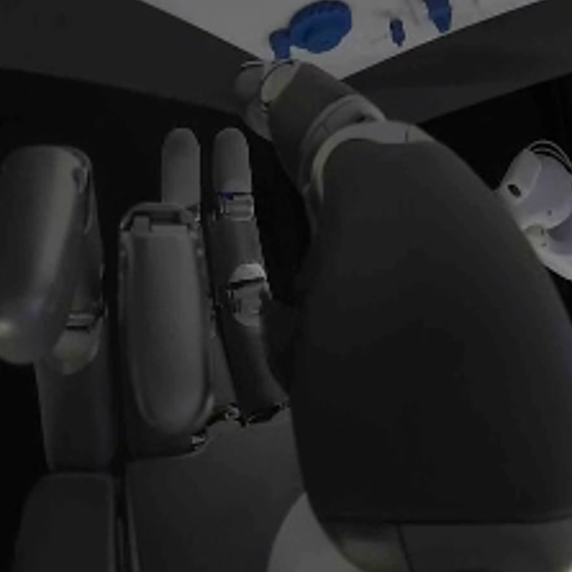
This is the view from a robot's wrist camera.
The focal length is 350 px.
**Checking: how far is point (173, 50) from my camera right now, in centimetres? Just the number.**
27.3

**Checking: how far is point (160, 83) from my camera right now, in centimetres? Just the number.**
31.9

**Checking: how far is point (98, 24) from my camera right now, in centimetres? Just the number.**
20.8

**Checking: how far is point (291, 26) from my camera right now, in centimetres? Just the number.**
26.1

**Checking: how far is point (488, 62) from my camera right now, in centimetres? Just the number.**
42.2

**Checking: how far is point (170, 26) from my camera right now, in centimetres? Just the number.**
24.0

